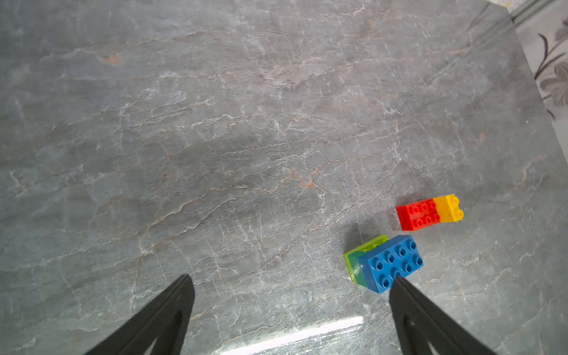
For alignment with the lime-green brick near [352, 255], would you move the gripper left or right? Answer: right
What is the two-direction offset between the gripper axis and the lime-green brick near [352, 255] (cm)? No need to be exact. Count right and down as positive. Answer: [+7, +9]
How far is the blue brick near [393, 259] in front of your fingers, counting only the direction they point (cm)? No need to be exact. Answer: 8
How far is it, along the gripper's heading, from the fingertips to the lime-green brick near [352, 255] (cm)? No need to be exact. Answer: 10
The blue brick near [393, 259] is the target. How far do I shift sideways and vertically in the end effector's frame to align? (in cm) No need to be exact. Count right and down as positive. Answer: [+11, +8]
